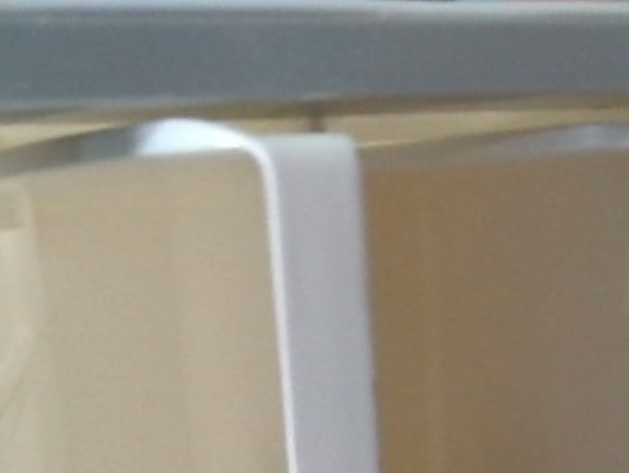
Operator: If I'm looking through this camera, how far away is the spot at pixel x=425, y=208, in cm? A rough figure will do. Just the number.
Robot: 26
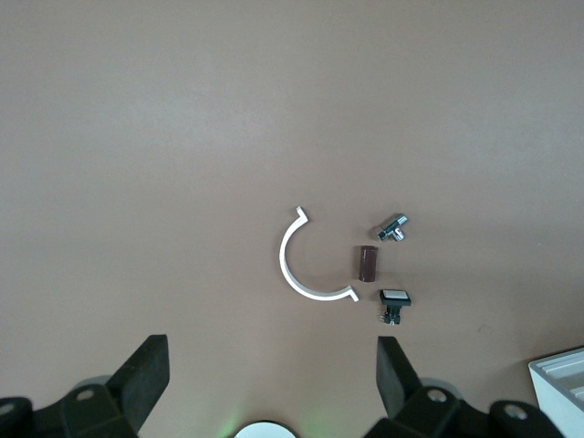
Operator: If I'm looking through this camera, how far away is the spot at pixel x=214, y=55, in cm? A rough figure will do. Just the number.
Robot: 60
